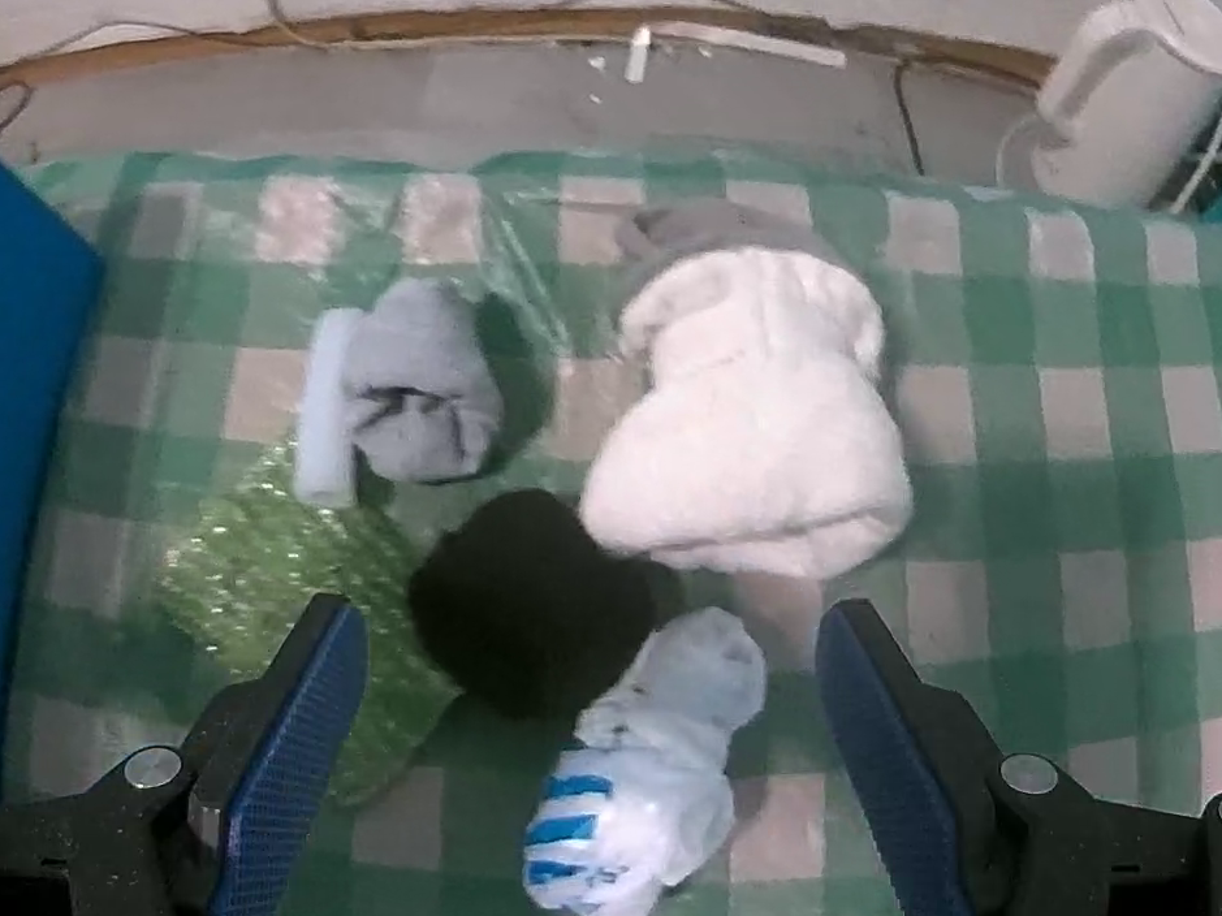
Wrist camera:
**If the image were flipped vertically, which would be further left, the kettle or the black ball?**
The black ball.

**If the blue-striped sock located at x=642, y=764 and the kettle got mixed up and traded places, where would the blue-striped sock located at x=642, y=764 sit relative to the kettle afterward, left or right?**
Right.

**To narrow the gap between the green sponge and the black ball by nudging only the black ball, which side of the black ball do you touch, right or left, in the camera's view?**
Right.

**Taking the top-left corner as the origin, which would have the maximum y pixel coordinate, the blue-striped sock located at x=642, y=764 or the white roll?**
The blue-striped sock.

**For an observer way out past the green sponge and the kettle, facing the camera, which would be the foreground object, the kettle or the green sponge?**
The kettle.

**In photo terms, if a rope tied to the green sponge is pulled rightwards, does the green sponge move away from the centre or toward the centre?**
Toward the centre.

